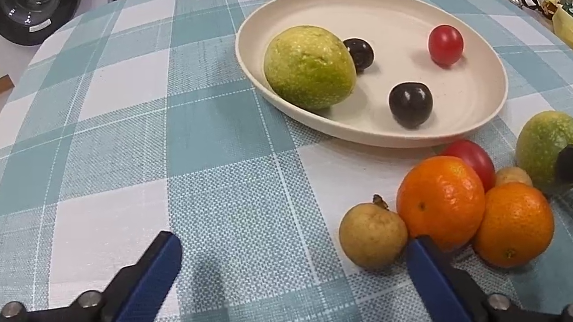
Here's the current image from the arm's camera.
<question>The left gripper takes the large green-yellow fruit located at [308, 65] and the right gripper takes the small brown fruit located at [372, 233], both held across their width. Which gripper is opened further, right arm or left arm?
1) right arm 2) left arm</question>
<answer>2)</answer>
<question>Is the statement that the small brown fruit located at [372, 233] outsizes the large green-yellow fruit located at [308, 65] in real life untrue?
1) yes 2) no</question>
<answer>1)</answer>
